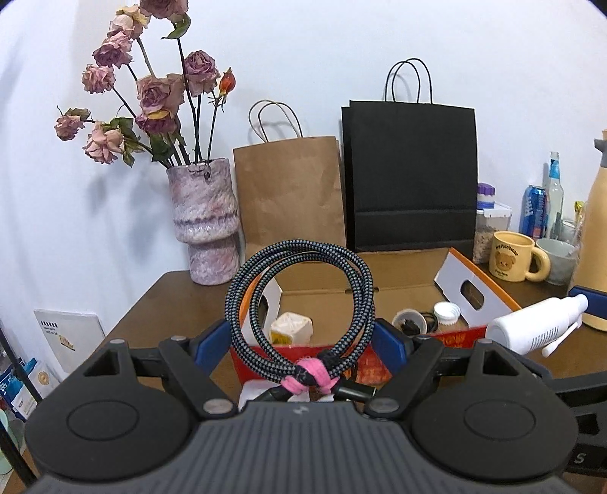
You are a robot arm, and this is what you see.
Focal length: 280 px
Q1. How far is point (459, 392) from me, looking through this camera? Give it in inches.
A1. About 2in.

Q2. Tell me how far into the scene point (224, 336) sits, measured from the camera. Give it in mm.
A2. About 136mm.

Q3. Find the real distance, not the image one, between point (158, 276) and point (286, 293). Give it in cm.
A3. About 41cm.

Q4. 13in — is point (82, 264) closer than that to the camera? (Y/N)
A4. N.

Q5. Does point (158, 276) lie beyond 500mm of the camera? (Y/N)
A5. Y.

